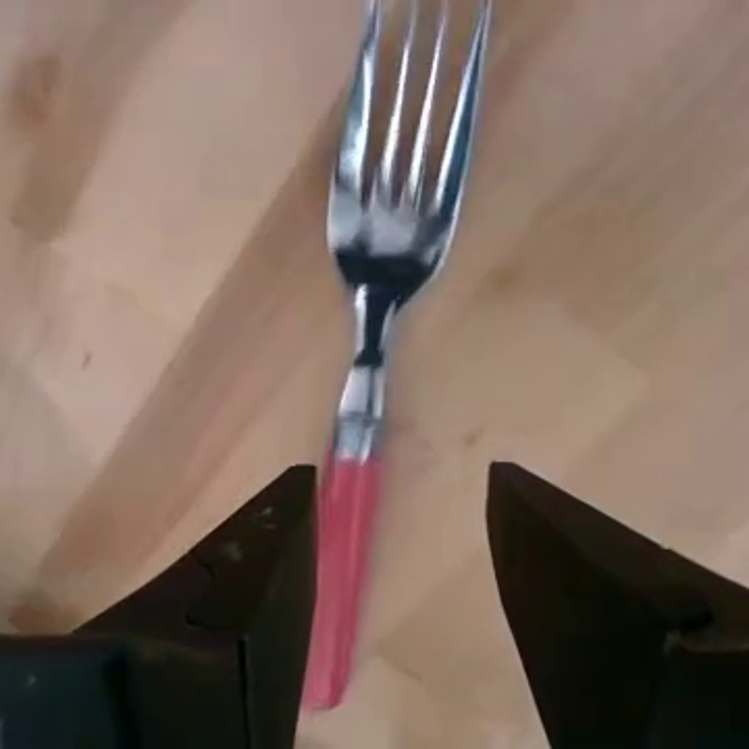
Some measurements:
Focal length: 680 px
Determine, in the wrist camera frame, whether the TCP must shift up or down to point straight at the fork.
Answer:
Up
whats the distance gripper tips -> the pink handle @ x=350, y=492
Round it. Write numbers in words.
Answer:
Six centimetres
